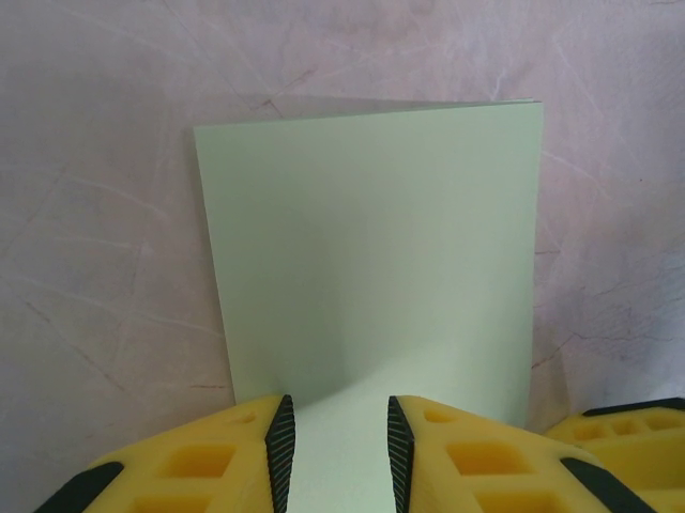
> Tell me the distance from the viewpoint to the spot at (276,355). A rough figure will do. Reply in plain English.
That's 9cm.
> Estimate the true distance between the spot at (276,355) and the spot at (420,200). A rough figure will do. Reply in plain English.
Estimated: 5cm.
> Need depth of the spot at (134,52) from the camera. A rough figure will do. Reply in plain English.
About 6cm from the camera.
